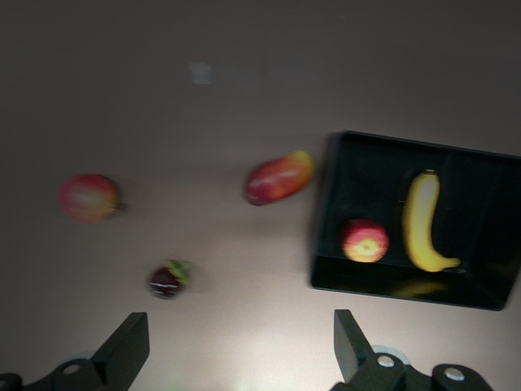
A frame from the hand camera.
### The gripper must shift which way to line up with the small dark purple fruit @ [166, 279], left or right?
Left.

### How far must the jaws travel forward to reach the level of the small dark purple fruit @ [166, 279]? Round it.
~36 cm.

